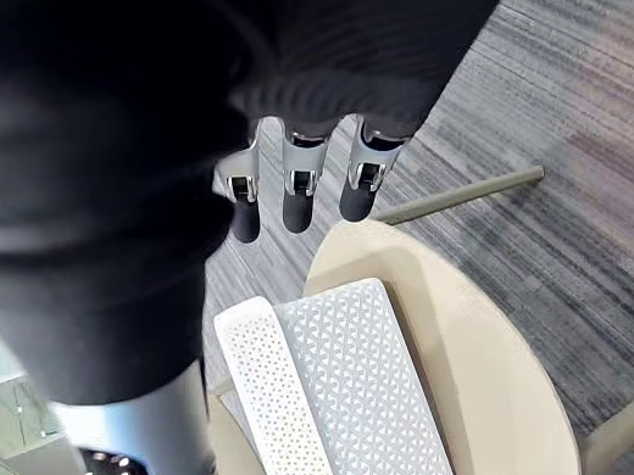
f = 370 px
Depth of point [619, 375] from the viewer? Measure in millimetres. 579
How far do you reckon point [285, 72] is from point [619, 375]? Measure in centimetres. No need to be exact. 74
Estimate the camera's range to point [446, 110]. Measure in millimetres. 735
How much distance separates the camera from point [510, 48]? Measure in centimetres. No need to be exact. 63
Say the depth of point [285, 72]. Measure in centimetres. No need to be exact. 7
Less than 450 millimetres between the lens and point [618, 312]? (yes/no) No
